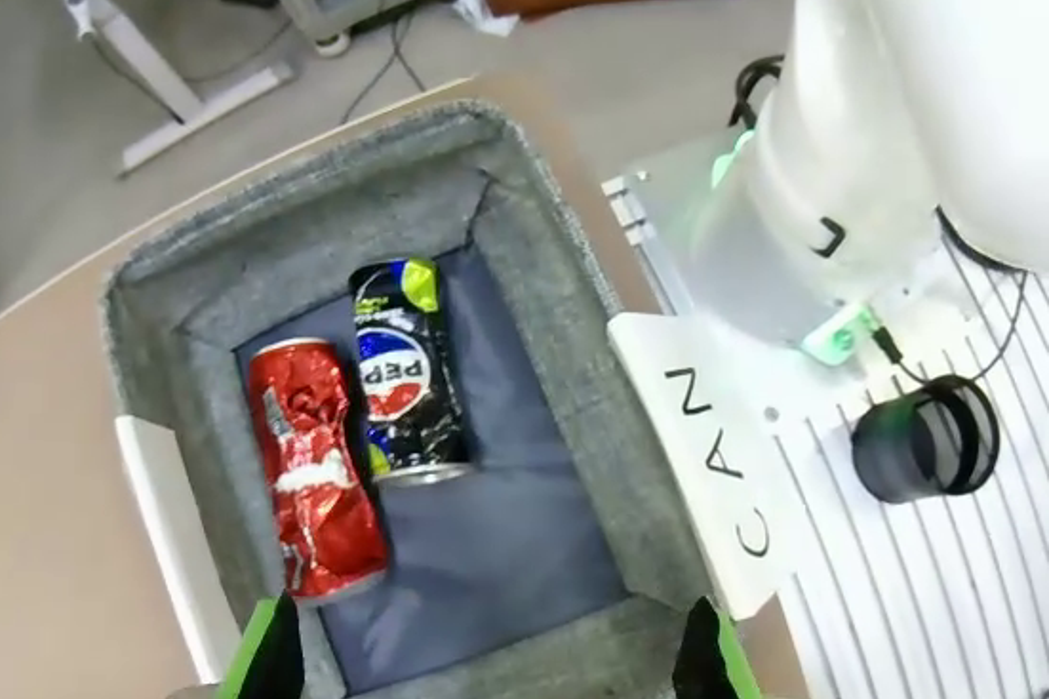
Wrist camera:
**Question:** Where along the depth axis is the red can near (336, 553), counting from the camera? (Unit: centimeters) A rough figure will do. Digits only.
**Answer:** 33

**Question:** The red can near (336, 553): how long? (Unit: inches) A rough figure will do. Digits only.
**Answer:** 5

